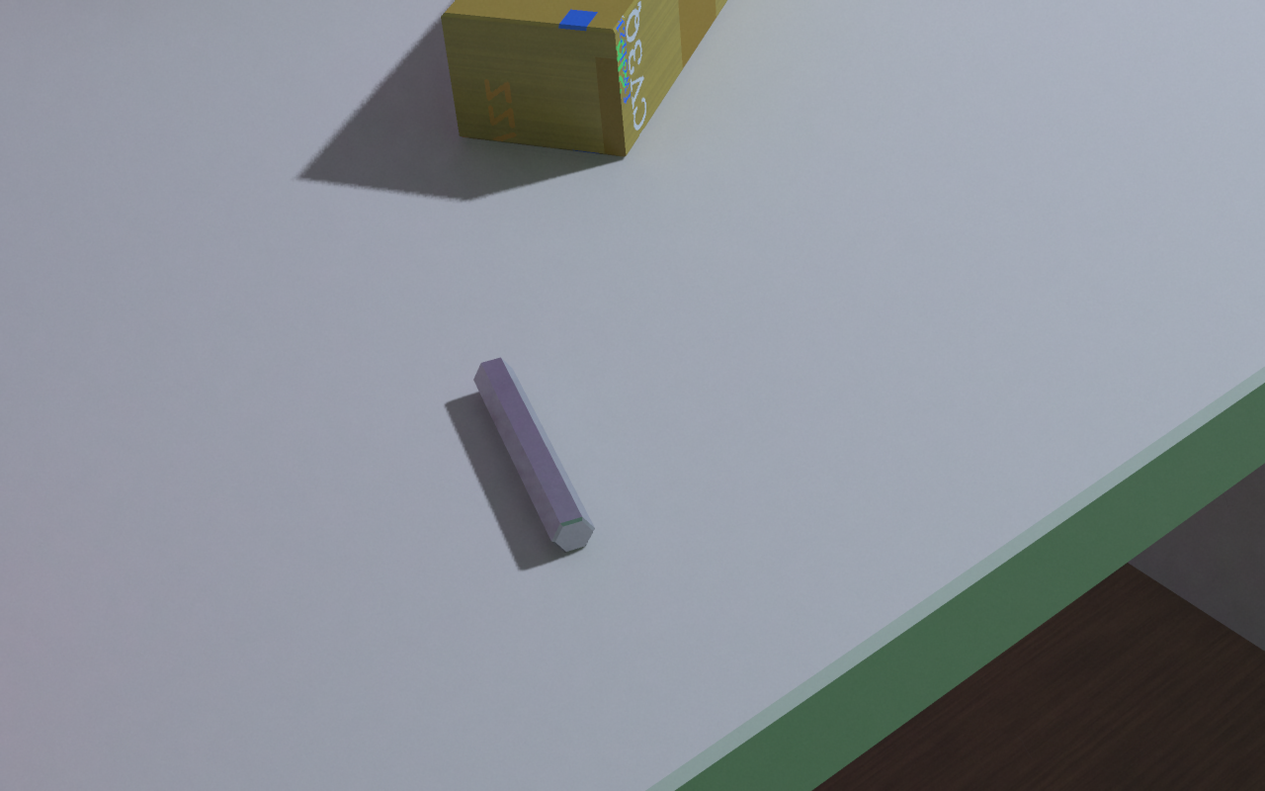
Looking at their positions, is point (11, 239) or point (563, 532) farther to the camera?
point (11, 239)

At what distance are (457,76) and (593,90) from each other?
0.124ft

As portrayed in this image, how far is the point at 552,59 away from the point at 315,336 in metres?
0.10

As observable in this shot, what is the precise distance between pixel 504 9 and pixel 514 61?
1.3 centimetres

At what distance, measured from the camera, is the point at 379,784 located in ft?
1.03

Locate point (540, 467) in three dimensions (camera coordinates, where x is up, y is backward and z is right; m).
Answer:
(-0.014, -0.365, -0.019)

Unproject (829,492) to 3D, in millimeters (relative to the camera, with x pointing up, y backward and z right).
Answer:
(-19, -364, 39)

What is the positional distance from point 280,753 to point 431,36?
0.27 meters

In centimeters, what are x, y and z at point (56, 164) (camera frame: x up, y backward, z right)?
(6.2, -48.9, -15.5)

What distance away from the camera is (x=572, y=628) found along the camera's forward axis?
34.0cm

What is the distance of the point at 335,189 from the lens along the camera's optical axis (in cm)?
46.8

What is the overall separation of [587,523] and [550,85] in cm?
15.1

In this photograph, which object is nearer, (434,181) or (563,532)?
(563,532)

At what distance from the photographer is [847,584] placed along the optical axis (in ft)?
1.13

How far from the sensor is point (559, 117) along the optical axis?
46.8 centimetres

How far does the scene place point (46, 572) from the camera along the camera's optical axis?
1.191 feet

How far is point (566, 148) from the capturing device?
47.3cm

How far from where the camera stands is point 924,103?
479mm

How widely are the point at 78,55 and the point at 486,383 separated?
0.727 ft

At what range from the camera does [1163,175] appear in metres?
0.44
